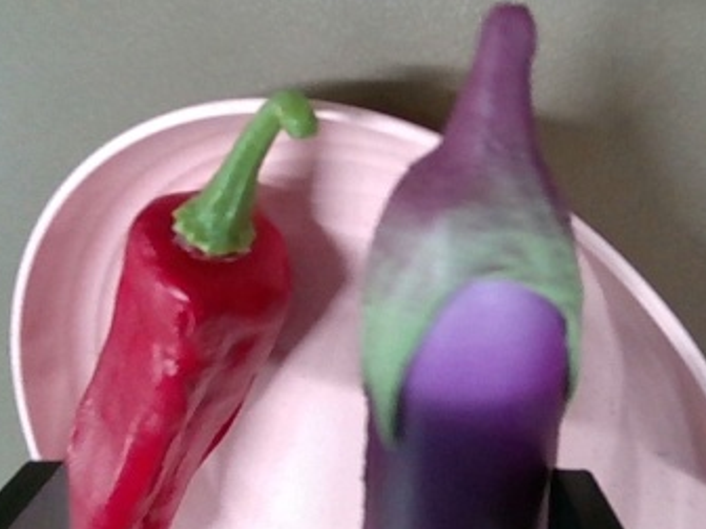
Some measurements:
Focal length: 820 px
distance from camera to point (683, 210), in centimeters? It's roughly 16.5 cm from the lens.
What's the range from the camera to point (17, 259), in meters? About 0.260 m.
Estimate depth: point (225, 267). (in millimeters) That's 177 mm.
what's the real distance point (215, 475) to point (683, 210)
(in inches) Close to 6.1 in.
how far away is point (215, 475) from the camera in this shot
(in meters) Close to 0.249 m.
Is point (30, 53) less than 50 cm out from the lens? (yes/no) Yes.
